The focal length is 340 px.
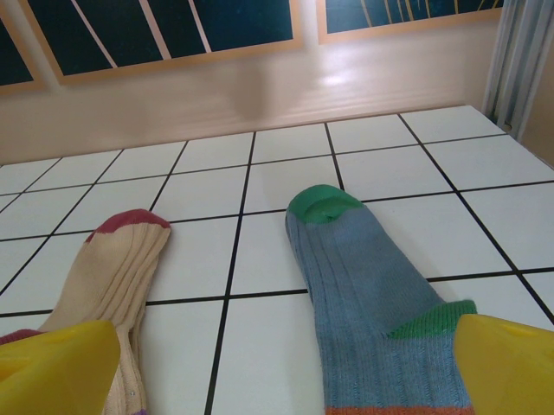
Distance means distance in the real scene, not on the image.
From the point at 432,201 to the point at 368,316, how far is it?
148mm

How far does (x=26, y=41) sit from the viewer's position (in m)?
0.43

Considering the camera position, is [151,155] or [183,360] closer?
[183,360]

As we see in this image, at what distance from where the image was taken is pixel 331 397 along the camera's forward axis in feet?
0.56

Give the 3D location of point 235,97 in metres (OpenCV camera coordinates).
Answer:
(-0.056, -0.156, 0.467)

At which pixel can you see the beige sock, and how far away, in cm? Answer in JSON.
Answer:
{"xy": [113, 269], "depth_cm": 27.1}

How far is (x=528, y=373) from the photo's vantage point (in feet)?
0.22

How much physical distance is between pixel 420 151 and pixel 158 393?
0.34m

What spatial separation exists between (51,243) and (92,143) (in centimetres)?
22.3

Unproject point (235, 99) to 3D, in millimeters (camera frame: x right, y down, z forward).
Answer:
(-56, -153, 469)

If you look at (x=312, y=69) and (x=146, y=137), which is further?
(x=146, y=137)

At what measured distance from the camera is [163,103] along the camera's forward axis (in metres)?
0.47

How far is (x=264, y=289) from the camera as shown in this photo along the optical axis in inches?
9.80

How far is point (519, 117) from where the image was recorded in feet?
1.43

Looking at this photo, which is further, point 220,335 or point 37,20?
point 37,20

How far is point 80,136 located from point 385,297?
488 mm

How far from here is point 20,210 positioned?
1.313ft

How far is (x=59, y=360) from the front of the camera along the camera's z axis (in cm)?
7.1

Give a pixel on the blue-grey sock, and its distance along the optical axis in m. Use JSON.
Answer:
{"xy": [381, 295], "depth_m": 0.215}
